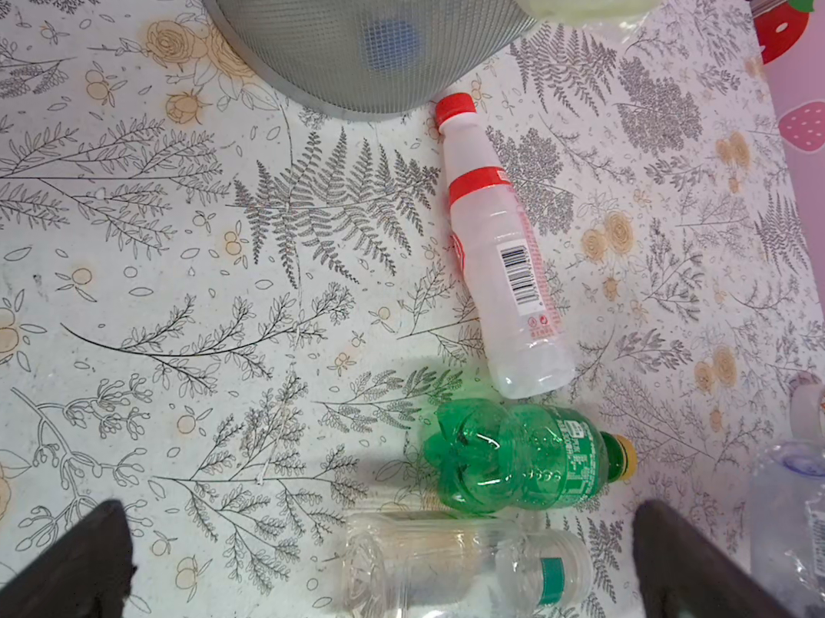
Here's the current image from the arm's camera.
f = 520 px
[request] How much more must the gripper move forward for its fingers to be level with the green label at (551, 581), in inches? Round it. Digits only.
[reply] 5
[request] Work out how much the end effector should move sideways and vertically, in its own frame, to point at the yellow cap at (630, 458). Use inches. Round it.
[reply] right by 7, down by 9
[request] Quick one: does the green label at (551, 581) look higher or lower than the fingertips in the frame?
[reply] lower
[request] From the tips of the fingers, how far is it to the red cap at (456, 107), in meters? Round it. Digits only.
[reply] 0.32
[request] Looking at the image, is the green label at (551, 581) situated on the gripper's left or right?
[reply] right
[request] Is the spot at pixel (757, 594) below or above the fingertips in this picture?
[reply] below
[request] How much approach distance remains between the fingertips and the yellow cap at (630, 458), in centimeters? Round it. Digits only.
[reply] 20
